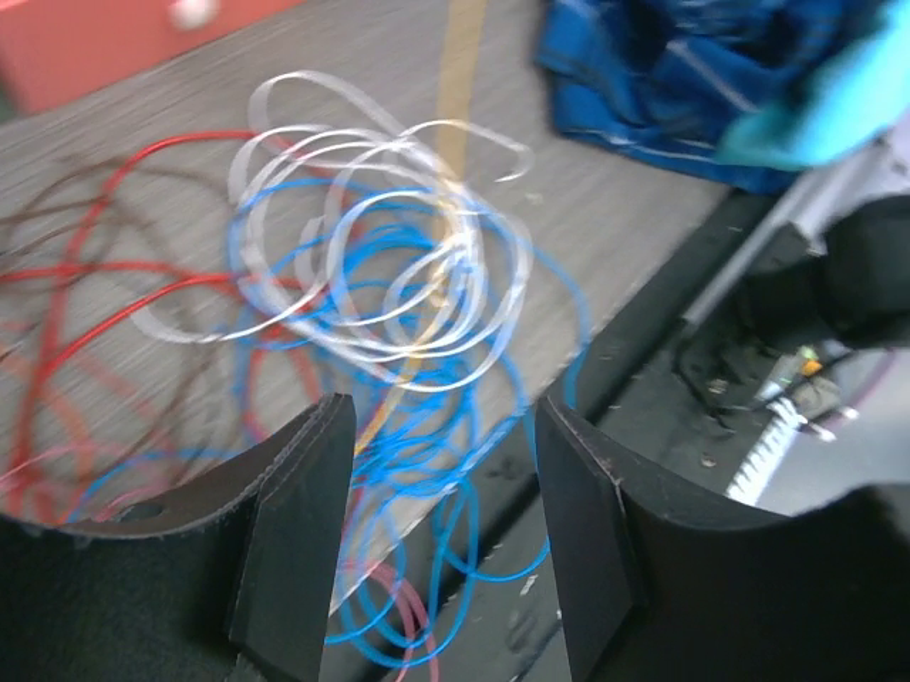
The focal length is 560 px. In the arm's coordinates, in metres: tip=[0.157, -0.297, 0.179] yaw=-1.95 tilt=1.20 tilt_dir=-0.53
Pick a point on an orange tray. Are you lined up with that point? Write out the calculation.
Orange tray: at (64, 49)
Spot straight below the gripper: (331, 462)
Gap right in the image ≈ -0.141 m
Gap up in the image ≈ 0.176 m
Image right, in the arm's axes = (cos(yaw), sin(yaw)) = (cos(-1.95), sin(-1.95)) = (-0.370, -0.929)
Image up, in the arm's axes = (-sin(yaw), cos(yaw)) = (0.929, -0.370)
Move = gap right × image right + gap up × image up = -0.141 × (-0.370, -0.929) + 0.176 × (0.929, -0.370) = (0.216, 0.066) m
Goal = tip + move = (0.157, -0.297) + (0.216, 0.066) = (0.373, -0.231) m
Distance to move = √(0.216² + 0.066²) = 0.226 m
Lined up (within 0.02 m)? 0.226 ≥ 0.02, so no
